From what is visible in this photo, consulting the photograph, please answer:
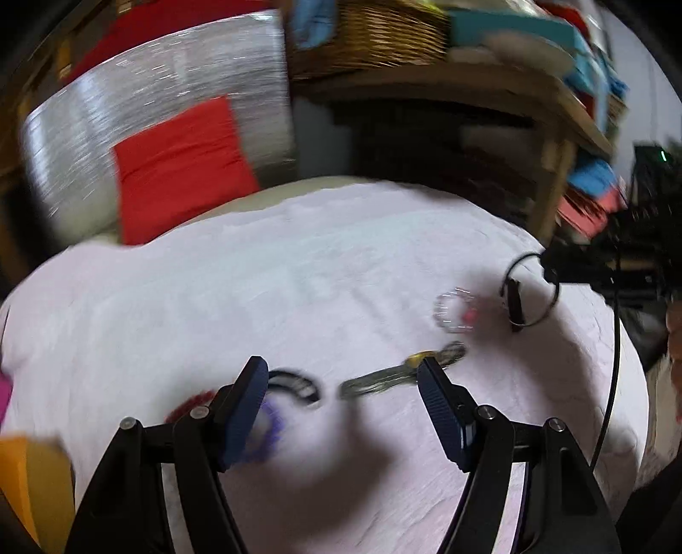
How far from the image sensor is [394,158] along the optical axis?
2.757 ft

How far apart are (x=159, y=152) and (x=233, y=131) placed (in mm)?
231

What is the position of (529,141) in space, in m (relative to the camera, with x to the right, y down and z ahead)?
(0.461, -0.370, 0.430)

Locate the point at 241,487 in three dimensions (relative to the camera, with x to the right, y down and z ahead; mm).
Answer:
(-63, 124, 124)

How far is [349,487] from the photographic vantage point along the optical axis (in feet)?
0.416

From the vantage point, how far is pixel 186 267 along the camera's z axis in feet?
1.048

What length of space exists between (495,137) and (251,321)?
71.3 centimetres

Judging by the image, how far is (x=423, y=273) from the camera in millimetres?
269

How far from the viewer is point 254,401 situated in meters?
0.096

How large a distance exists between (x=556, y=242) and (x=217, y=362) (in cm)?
27.8

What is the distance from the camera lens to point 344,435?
0.154 metres

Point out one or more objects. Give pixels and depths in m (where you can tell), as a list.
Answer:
- black strap [298,383]: 0.184 m
- bangle [532,293]
- metal chain [383,376]
- red cushion [179,166]: 0.542 m
- clear bead bracelet [454,315]
- orange box [25,481]

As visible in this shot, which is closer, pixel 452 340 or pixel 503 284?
pixel 452 340

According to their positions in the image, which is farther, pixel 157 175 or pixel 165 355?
pixel 157 175

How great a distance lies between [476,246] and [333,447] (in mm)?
286

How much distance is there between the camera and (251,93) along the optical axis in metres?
0.624

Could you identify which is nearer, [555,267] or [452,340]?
[555,267]

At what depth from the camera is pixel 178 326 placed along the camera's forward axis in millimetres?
235
